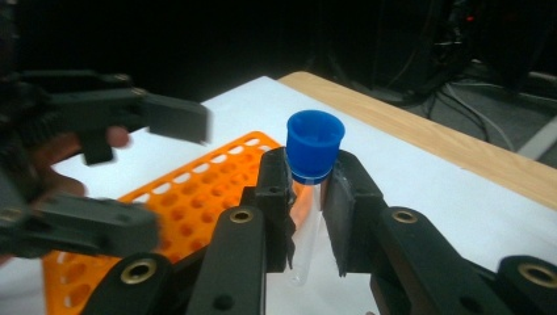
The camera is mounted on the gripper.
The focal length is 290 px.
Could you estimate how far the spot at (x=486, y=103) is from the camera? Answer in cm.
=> 152.0 cm
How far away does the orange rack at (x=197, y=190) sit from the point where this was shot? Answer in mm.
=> 284 mm
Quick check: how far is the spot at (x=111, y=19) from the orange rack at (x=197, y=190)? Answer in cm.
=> 77.4 cm
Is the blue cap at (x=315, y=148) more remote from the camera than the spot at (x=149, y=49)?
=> No
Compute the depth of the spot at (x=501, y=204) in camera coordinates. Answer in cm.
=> 29.2 cm
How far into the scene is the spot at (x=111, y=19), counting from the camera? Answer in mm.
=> 800 mm
